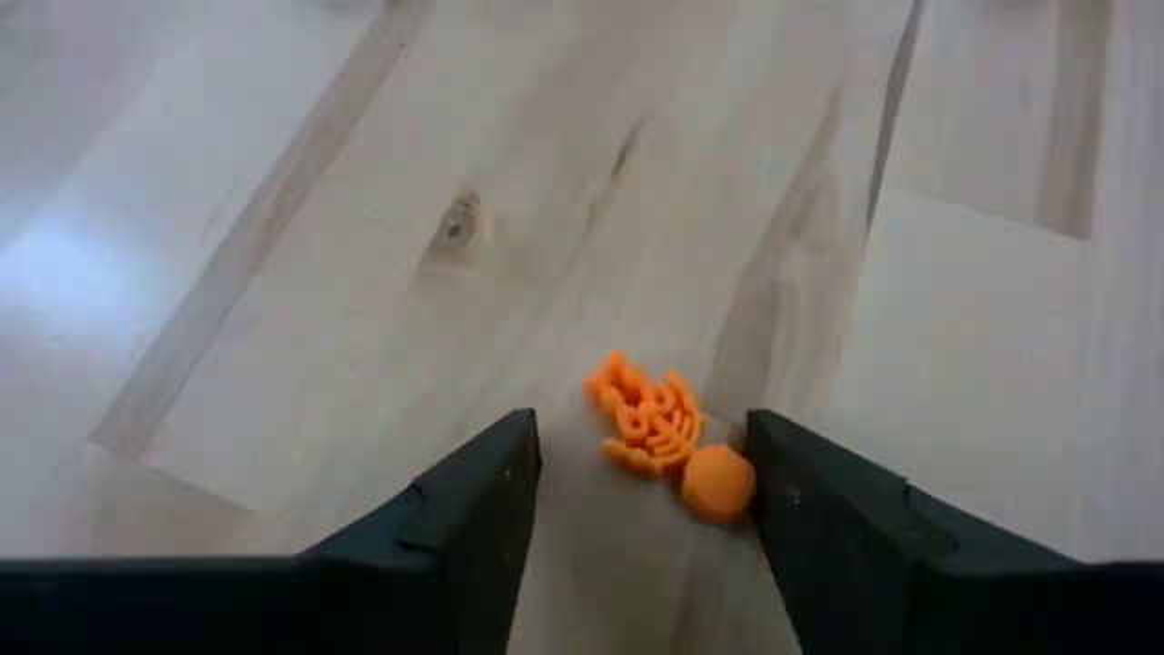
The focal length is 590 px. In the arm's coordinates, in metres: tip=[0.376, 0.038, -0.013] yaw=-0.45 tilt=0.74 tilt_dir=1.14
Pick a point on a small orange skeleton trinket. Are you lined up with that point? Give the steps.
Small orange skeleton trinket: at (657, 432)
Where the gripper would land if it went straight down: (641, 435)
Gap right in the image ≈ 0.002 m
Gap up in the image ≈ 0.000 m
Image right, in the arm's axes = (cos(yaw), sin(yaw)) = (cos(-0.45), sin(-0.45)) = (0.900, -0.435)
Image up, in the arm's axes = (-sin(yaw), cos(yaw)) = (0.435, 0.900)
Move = gap right × image right + gap up × image up = 0.002 × (0.900, -0.435) + 0.000 × (0.435, 0.900) = (0.002, -0.001) m
Goal = tip + move = (0.376, 0.038) + (0.002, -0.001) = (0.378, 0.037) m
Length of the move = √(0.002² + (-0.001)²) = 0.002 m
Lined up (within 0.02 m)? 0.002 < 0.02, so yes
